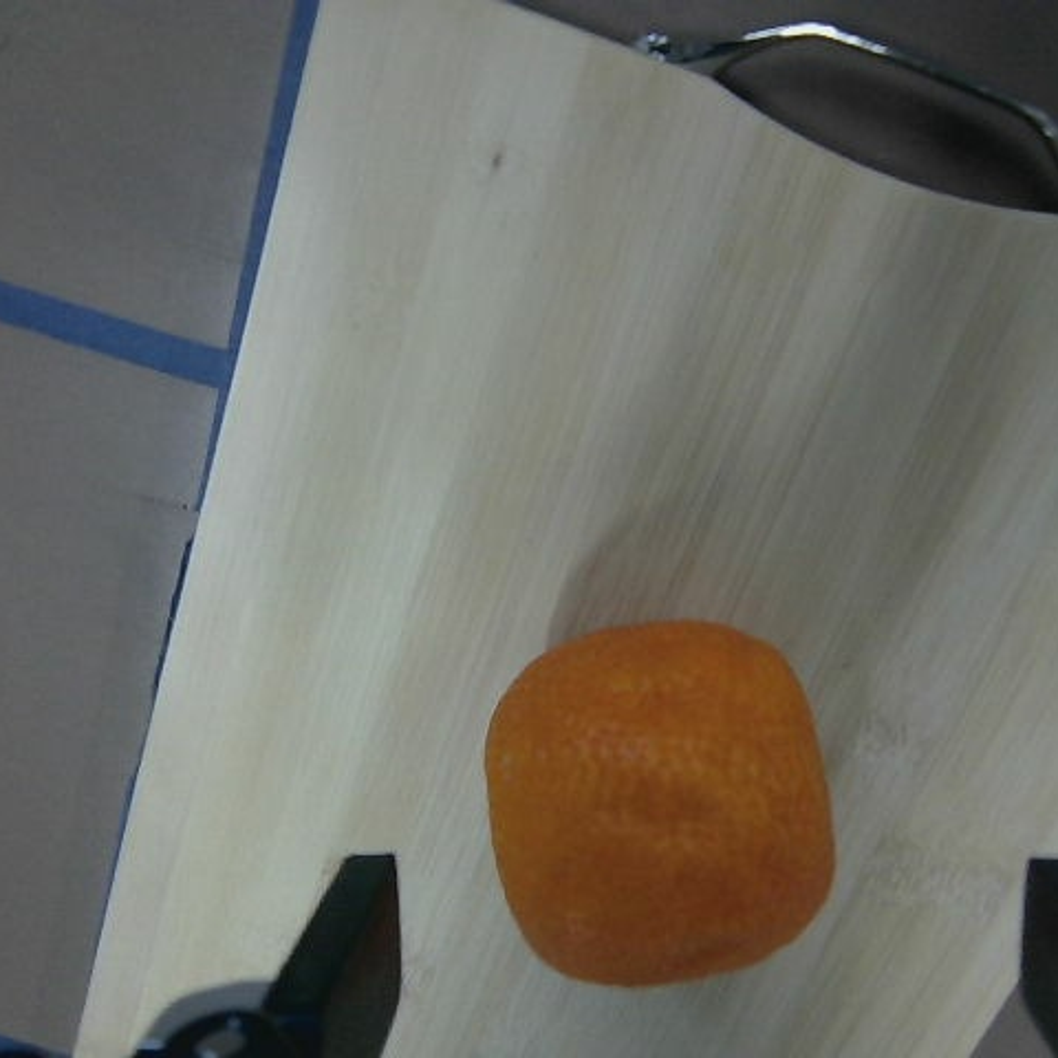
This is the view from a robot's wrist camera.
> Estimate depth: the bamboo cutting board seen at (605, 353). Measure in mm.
228 millimeters
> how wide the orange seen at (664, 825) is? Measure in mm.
67 millimeters
